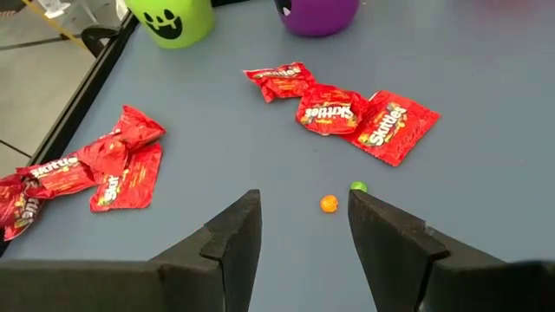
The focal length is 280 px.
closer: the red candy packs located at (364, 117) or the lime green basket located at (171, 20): the red candy packs
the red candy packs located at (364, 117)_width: 0.062 m
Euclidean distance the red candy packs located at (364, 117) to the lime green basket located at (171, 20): 0.329 m
